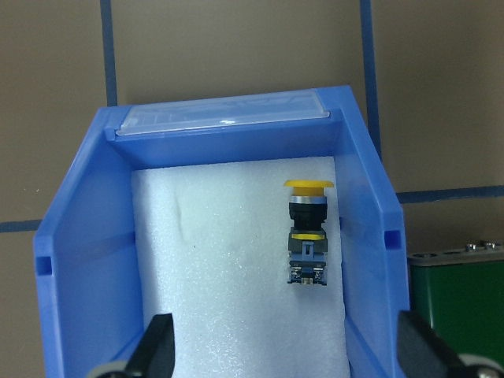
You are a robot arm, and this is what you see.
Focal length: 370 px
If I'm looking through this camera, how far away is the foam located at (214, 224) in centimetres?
30.7 centimetres
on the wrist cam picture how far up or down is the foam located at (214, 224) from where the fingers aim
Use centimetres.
up: 1.2 centimetres
